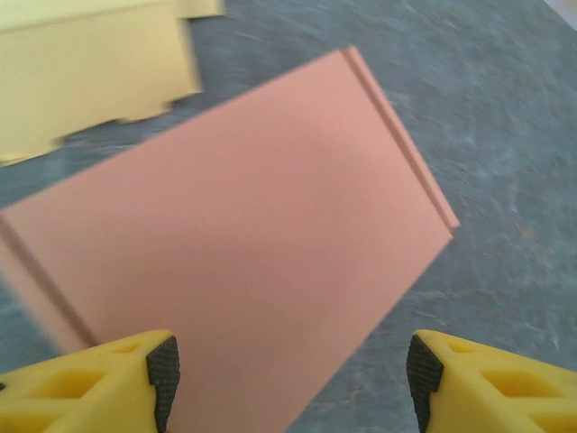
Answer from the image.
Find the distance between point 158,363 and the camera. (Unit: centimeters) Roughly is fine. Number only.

8

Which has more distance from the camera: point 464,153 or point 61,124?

point 464,153

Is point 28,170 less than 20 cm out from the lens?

yes

